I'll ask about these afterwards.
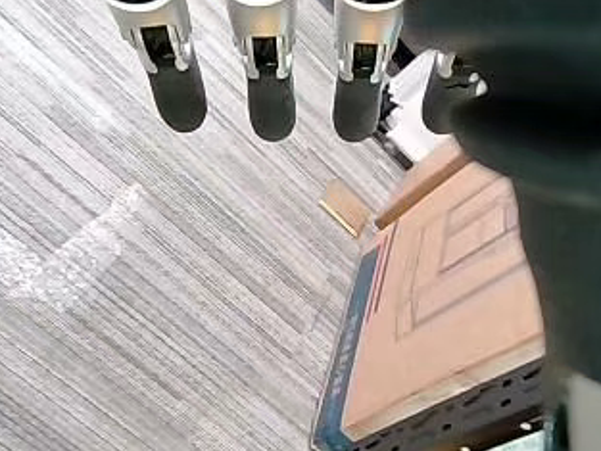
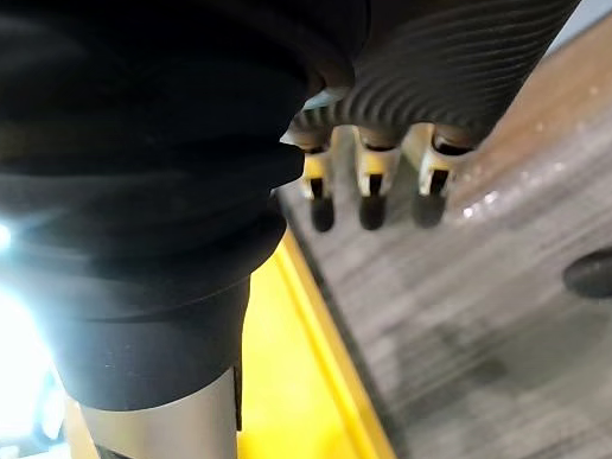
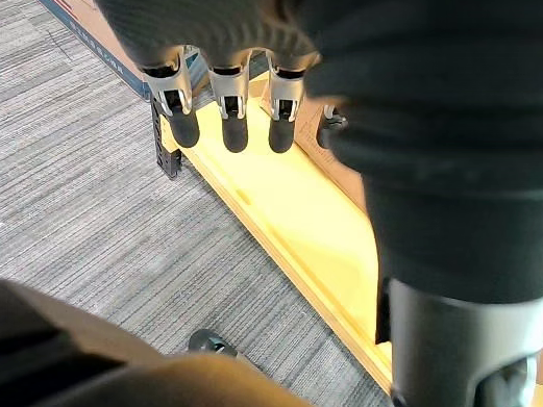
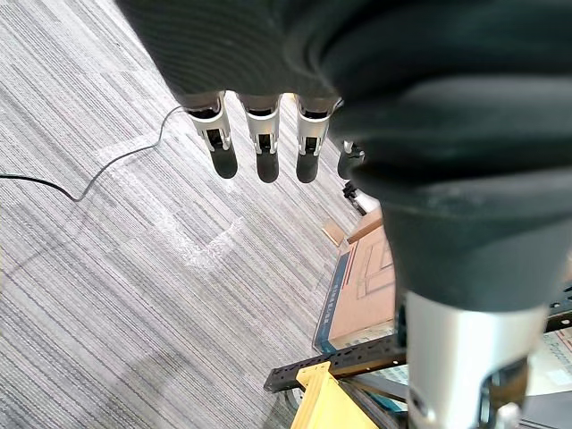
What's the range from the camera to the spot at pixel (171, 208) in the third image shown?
63.8cm
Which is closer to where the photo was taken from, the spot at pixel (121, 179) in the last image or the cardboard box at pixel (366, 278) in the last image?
the spot at pixel (121, 179) in the last image
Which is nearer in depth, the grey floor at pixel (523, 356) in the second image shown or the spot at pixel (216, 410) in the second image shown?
the spot at pixel (216, 410) in the second image shown
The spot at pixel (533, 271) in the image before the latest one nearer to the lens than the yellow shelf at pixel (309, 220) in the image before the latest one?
yes
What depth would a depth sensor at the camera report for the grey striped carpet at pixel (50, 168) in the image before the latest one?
61.3cm
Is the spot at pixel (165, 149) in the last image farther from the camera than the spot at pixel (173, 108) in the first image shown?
yes
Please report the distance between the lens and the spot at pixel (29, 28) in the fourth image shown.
68.9cm
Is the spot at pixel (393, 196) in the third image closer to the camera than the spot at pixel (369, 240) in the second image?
yes
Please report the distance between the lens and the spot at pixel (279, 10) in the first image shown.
14.0cm
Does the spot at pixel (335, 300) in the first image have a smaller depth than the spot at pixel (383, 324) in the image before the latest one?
no
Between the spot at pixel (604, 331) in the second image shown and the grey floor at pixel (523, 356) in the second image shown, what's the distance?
10.1cm
